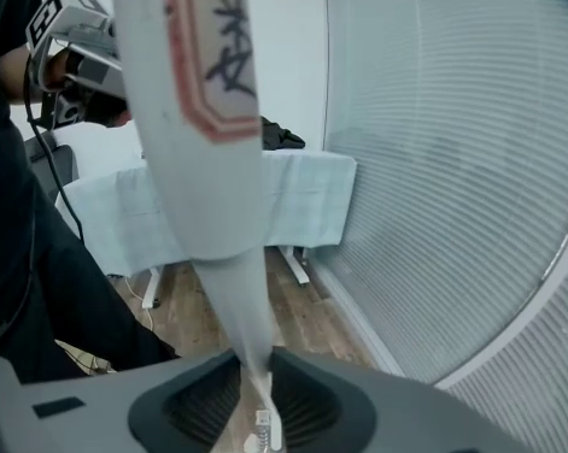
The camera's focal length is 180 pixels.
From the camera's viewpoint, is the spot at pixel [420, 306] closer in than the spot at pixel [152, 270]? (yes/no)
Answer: yes
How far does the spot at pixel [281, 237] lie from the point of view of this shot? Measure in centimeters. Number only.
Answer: 86.8
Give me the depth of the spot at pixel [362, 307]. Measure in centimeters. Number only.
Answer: 87.0
